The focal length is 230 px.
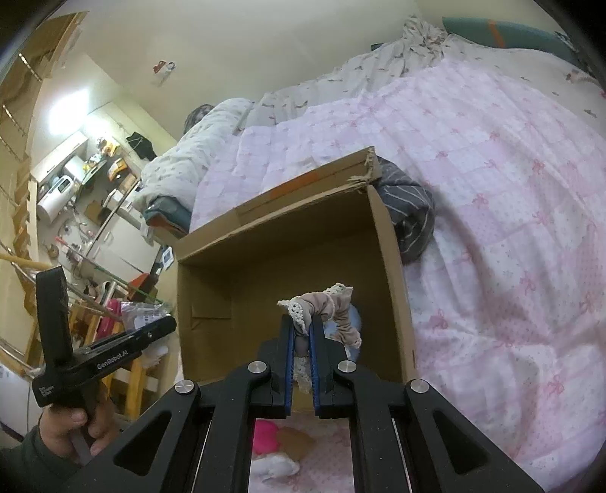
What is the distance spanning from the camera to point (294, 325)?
0.116 m

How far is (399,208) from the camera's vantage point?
253mm

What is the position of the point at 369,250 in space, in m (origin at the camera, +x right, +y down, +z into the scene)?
(0.079, -0.015, 0.264)

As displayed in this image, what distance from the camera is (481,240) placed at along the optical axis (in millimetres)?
214

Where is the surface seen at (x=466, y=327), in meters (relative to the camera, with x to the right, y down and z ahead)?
(0.183, 0.071, 0.202)

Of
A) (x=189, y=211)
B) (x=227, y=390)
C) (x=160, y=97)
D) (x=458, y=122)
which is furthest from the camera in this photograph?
(x=160, y=97)

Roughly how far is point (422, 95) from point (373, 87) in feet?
0.922

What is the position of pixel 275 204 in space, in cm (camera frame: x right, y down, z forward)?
(-4.6, -10.4, 40.7)

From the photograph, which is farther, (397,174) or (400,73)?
(400,73)

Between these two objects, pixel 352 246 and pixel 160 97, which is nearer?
pixel 352 246

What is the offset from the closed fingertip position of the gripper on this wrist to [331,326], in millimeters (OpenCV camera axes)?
(19, 7, 24)

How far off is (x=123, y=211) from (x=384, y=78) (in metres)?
2.826

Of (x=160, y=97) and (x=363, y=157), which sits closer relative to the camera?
(x=363, y=157)

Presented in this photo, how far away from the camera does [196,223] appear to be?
0.591 m

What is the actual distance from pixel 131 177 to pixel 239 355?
3.205 meters

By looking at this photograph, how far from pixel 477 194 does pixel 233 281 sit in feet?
1.305

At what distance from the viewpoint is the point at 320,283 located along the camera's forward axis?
0.955 ft

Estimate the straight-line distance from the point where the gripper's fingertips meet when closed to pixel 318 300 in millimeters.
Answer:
18

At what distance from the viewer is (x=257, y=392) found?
71 mm

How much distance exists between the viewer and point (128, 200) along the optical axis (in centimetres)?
222.7

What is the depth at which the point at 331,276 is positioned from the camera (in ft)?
0.938

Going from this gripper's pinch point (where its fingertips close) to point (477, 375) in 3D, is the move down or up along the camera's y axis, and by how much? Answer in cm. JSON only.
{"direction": "down", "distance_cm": 6.9}

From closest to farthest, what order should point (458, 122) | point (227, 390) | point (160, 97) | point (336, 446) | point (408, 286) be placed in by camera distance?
1. point (227, 390)
2. point (336, 446)
3. point (408, 286)
4. point (458, 122)
5. point (160, 97)

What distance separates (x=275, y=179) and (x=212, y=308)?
412mm

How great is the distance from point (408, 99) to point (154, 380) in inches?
77.05

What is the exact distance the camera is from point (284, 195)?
0.395m

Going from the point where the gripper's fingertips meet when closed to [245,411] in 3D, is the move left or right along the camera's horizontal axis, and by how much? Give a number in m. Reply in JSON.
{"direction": "left", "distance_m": 0.018}
